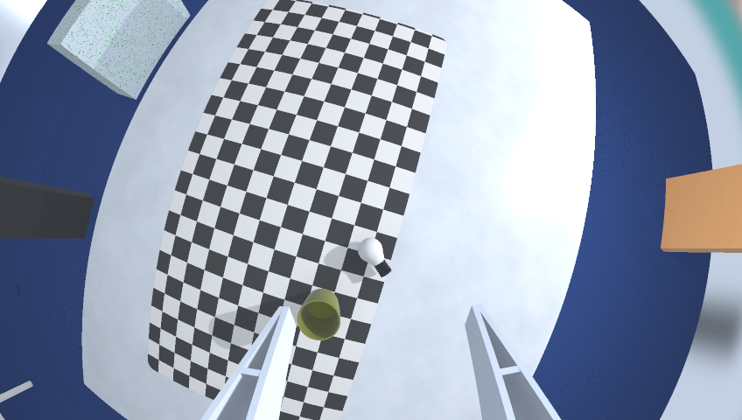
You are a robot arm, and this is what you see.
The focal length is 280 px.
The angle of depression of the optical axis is 82°.
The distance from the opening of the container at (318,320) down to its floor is 5cm.
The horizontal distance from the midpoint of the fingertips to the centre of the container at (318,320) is 6cm.
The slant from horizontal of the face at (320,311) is 0°.
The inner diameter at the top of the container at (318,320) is 4cm.
